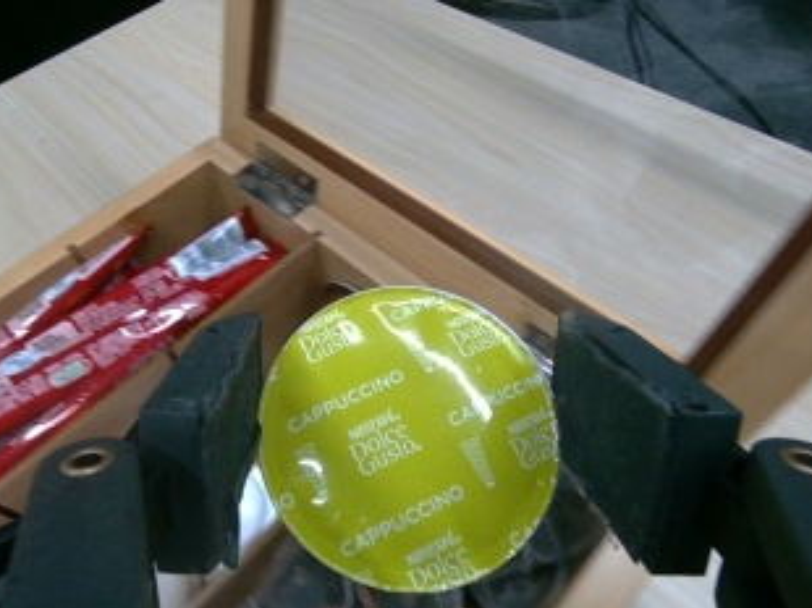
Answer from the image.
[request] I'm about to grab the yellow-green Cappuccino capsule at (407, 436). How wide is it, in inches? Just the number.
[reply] 1.8
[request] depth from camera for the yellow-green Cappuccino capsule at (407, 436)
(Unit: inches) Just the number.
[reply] 3.3
